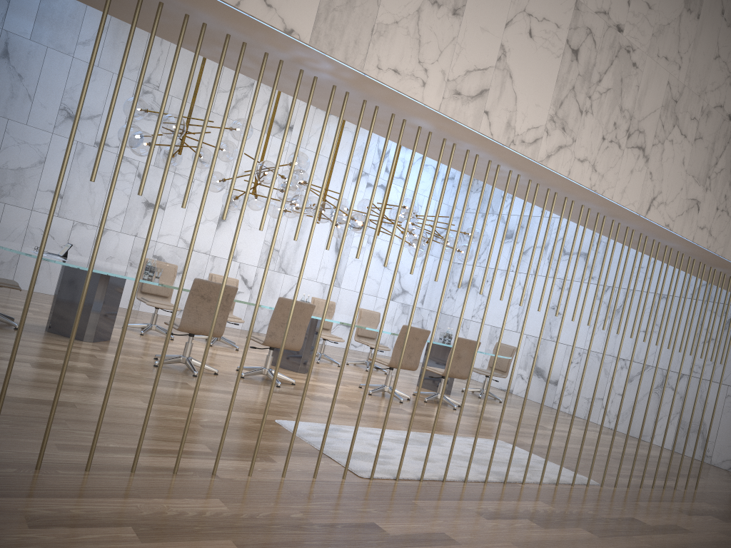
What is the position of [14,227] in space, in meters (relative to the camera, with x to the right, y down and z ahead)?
(-5.42, -0.72, 9.79)

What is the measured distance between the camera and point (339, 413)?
21.3 feet

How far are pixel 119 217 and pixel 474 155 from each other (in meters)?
7.61

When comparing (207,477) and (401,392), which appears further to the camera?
(401,392)

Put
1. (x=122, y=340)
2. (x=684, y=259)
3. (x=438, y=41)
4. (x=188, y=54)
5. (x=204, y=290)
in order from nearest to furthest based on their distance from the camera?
(x=122, y=340) → (x=438, y=41) → (x=204, y=290) → (x=684, y=259) → (x=188, y=54)

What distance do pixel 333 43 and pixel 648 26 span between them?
311 cm

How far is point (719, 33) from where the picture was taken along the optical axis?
586 cm

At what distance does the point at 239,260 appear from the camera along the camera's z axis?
12012 mm

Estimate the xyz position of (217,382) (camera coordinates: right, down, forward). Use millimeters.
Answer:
(-1528, 1115, 6529)

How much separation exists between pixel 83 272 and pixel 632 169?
5.65m

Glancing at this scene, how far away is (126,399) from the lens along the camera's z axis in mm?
4952

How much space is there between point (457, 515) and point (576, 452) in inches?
166

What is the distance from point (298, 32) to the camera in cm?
341

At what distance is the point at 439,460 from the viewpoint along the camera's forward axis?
17.8 feet

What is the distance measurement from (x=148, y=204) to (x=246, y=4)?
830 cm

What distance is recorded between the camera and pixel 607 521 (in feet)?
16.2

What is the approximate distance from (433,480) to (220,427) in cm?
168

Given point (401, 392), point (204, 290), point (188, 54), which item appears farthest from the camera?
point (188, 54)

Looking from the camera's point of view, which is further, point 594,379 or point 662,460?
point 594,379

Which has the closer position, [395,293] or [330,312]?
[330,312]

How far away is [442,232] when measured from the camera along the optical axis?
48.9ft

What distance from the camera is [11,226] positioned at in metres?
9.75

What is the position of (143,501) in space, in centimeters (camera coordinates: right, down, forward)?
(-109, 112, 310)
